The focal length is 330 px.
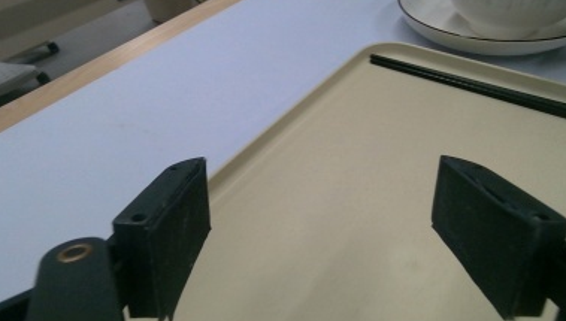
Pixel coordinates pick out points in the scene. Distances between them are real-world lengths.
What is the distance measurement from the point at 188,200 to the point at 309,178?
0.143 meters

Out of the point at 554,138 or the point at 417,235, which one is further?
the point at 554,138

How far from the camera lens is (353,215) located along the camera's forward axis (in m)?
0.198

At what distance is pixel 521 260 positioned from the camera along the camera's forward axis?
6.7 cm

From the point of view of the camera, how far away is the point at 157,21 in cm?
182.1

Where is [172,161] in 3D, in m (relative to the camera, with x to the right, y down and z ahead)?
(-0.085, 0.001, 0.252)

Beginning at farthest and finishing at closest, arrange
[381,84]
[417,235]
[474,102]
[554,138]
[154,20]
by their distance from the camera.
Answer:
[154,20] → [381,84] → [474,102] → [554,138] → [417,235]

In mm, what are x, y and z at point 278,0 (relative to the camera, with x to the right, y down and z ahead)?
(-6, -214, 431)

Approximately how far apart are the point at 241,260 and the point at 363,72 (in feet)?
0.655

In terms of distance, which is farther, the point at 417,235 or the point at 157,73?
the point at 157,73

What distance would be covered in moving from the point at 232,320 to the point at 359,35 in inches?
11.85

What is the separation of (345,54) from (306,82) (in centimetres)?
5.8

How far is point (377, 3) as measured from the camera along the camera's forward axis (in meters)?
0.390

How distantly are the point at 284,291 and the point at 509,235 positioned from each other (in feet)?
0.415

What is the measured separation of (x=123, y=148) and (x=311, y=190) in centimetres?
16.3

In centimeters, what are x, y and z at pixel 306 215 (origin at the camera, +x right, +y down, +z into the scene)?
(1.5, 3.4, 20.2)

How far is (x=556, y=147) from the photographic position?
21.2 centimetres

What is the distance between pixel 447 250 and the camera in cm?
17.6

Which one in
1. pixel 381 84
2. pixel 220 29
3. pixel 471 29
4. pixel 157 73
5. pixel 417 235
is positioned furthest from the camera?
pixel 220 29

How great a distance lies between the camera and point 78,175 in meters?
0.256

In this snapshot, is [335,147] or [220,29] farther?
[220,29]

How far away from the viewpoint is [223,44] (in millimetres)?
370

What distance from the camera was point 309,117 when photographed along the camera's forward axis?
263mm
